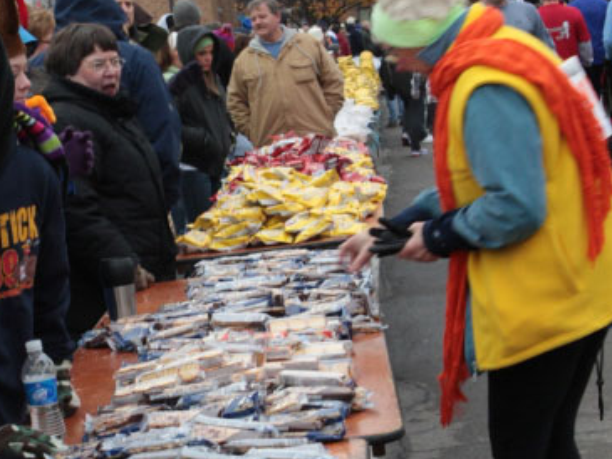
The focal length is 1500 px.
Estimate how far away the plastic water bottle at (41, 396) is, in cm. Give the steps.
Endpoints: (34, 339), (52, 440)
Actual span ≈ 29.9 cm
Apparent span = √((52 − 34)² + (440 − 339)²) = 103 px
Distance = focal length × actual span / apparent span = 1500 × 29.9 / 103 = 435.4 cm
